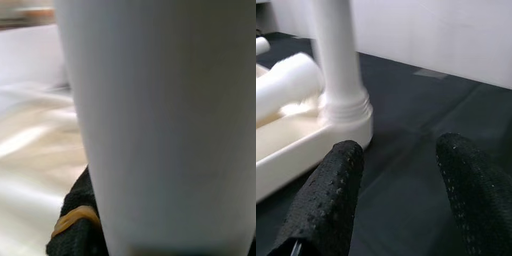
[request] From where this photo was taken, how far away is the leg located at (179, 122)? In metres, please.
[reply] ~0.042 m
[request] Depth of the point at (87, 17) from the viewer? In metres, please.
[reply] ~0.041 m
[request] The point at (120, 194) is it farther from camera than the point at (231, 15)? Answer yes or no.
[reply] Yes
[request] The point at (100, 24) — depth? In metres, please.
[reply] ~0.040 m
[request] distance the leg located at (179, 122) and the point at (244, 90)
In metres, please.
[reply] ~0.014 m
